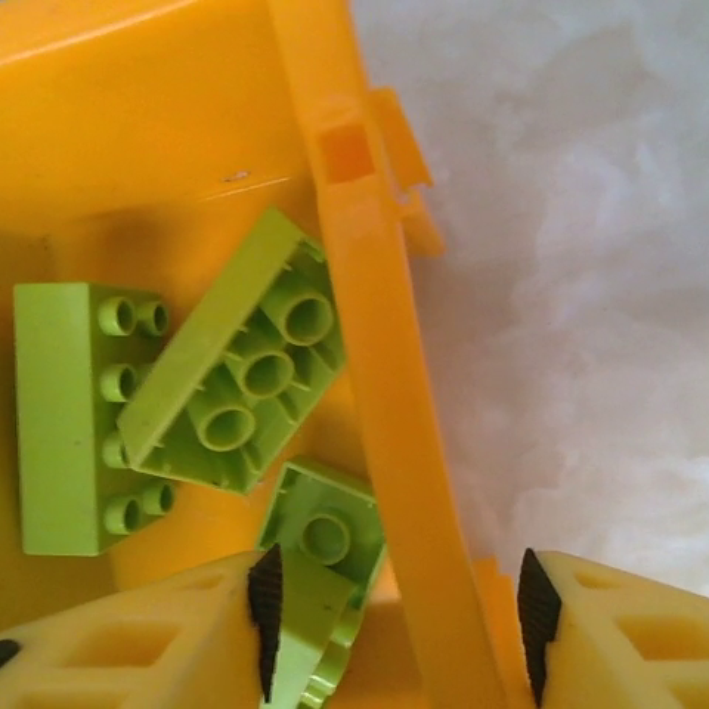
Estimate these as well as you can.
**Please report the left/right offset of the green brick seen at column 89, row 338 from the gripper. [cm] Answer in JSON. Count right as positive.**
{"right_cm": -7.0}

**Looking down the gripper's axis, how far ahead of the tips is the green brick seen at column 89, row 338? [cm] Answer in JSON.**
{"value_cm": 5.1}

